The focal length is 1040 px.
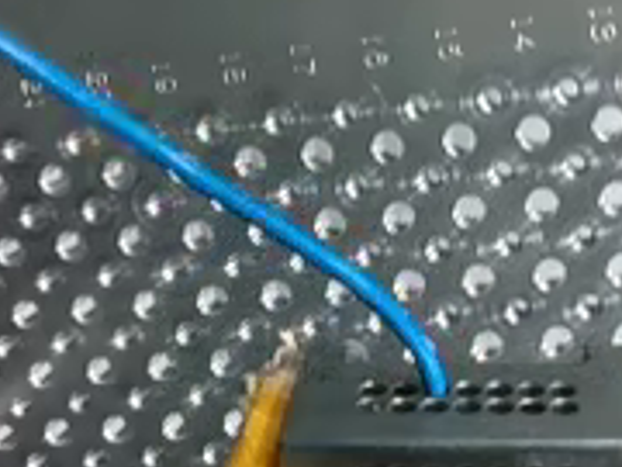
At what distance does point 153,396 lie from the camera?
12.90 inches

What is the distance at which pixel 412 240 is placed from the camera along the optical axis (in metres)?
0.289

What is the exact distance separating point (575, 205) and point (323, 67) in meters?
0.077

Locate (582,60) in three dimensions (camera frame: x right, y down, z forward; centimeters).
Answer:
(6.9, -4.4, 26.2)

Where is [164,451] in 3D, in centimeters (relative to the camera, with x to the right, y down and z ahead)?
(-4.6, 6.9, 33.4)

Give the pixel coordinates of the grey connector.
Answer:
(468, 444)

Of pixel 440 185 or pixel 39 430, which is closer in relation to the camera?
pixel 440 185

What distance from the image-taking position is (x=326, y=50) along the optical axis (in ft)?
0.923

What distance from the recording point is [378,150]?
28.4 cm

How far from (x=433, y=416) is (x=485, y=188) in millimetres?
171

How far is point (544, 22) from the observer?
26.2 centimetres

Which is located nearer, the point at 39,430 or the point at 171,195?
the point at 171,195

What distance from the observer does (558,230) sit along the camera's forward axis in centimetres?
27.5

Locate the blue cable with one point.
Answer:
[150,147]

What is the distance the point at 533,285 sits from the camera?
0.924 feet

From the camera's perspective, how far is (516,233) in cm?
28.0

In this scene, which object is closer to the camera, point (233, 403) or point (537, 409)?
point (537, 409)

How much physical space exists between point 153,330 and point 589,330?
130 millimetres

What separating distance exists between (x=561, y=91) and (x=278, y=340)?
11.0cm
